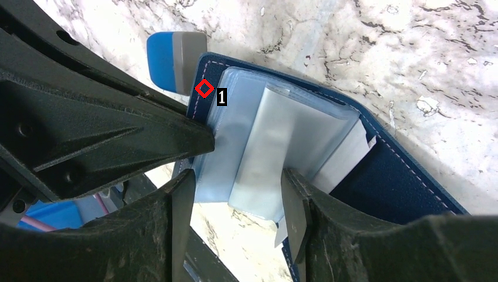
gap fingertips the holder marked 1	5cm.
